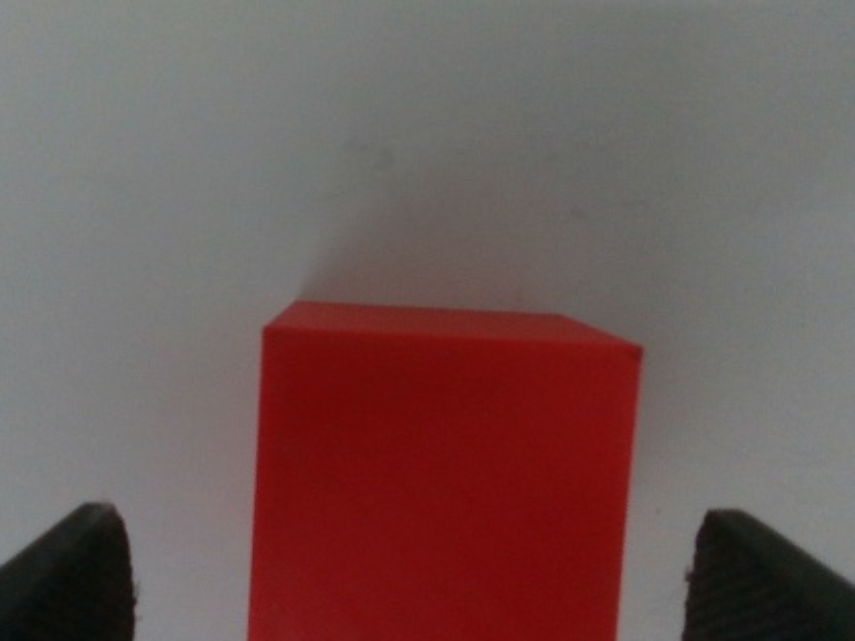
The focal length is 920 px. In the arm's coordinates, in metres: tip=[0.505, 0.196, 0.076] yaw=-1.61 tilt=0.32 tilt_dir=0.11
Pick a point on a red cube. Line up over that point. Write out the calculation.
Red cube: pixel (448, 416)
Where the gripper would land: (411, 550)
Error right in the image ≈ 0.005 m
Error up in the image ≈ 0.019 m
Image right, in the arm's axes = (cos(yaw), sin(yaw)) = (cos(-1.61), sin(-1.61)) = (-0.039, -0.999)
Image up, in the arm's axes = (-sin(yaw), cos(yaw)) = (0.999, -0.039)
Move = error right × image right + error up × image up = 0.005 × (-0.039, -0.999) + 0.019 × (0.999, -0.039) = (0.019, -0.006) m
New position = tip + move = (0.505, 0.196) + (0.019, -0.006) = (0.524, 0.190) m
Distance to move = √(0.019² + (-0.006)²) = 0.01992 m
Lined up to begin with (within 0.02 m)? 0.01992 < 0.02, so yes
